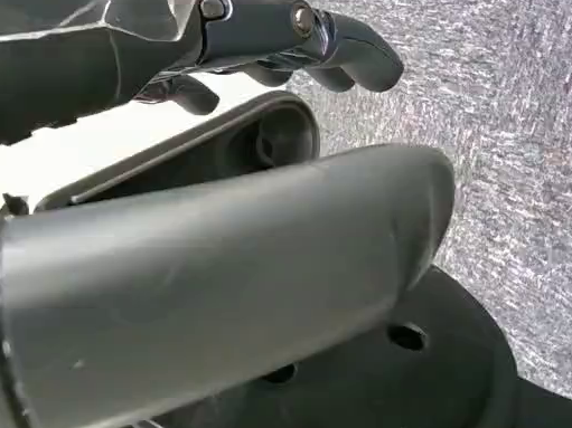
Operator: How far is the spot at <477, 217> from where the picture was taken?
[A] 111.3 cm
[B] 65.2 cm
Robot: B
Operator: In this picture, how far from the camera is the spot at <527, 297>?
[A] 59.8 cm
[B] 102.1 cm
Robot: A
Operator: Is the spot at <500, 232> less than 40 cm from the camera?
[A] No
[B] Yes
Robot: A
